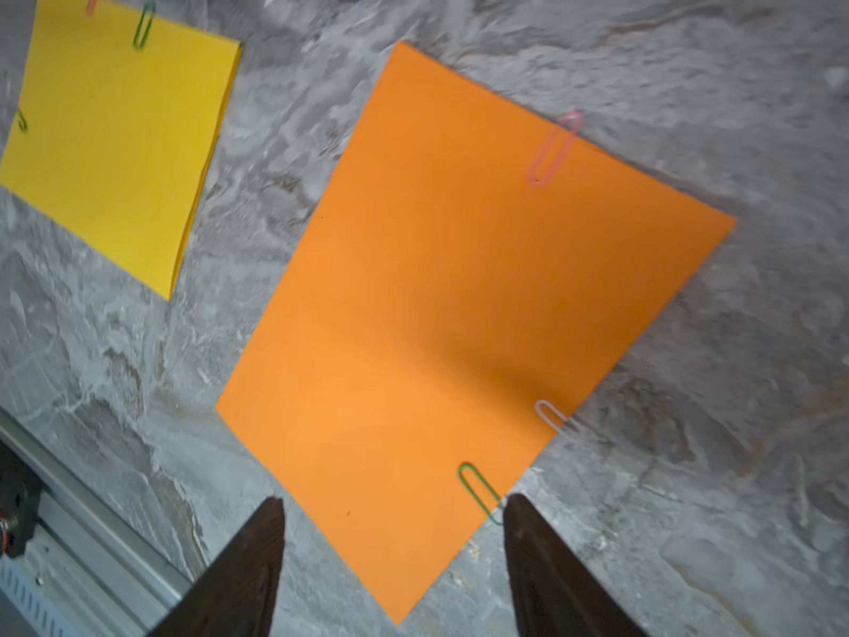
If the camera pans left, will the red paperclip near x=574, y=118 drift toward the middle of the frame?
A: no
B: yes
A
Would turning the camera to the left make the red paperclip drift toward the edge of the frame?
A: no
B: yes
B
In pixel coordinates with the origin at the top-left and y increasing downward, which has the larger y value: the green clip near x=464, y=466 or the orange document?
A: the orange document
B: the green clip
B
